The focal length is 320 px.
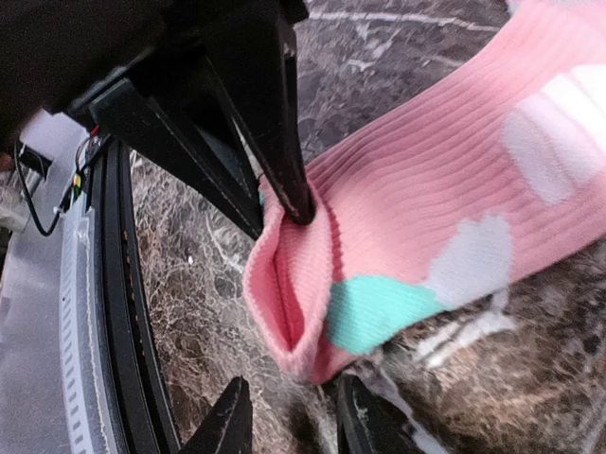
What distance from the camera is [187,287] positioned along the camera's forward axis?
0.159 meters

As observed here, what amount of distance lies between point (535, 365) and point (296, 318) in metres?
0.077

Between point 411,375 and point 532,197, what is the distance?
0.220 ft

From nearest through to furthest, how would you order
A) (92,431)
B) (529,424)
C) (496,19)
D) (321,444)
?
(529,424) < (321,444) < (496,19) < (92,431)

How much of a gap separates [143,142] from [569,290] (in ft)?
0.445

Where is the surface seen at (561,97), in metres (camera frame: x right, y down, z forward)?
(0.097, -0.047, 0.083)

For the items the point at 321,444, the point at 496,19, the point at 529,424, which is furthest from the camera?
the point at 496,19

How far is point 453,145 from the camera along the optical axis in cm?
10.4

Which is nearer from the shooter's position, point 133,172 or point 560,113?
point 560,113

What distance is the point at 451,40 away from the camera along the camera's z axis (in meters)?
0.133

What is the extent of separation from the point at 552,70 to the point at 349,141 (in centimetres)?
9.2

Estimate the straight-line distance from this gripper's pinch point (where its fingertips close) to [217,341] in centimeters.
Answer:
5.3

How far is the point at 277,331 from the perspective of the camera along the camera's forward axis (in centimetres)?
10.1

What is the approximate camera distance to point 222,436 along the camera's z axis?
0.205 ft

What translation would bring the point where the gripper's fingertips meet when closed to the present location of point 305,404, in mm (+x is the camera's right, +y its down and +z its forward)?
(4, 10, 8)

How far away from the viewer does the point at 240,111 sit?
0.278 ft

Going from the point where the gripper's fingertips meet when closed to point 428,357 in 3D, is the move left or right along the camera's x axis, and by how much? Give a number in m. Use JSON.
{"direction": "right", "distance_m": 0.041}

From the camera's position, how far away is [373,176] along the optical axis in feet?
0.380

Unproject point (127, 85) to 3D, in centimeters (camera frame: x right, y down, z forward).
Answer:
(-4.5, -3.8, 7.4)

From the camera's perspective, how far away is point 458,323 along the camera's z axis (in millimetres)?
88

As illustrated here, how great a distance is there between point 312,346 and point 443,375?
0.041 m

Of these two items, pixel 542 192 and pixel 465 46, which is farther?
pixel 465 46

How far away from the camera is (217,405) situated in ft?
0.244

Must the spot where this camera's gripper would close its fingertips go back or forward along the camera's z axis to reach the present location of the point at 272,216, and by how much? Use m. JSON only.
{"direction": "forward", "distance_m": 0.023}

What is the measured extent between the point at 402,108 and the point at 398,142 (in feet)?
0.059

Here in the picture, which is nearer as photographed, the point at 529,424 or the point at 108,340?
the point at 529,424

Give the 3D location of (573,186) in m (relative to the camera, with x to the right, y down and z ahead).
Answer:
(0.086, -0.013, 0.074)
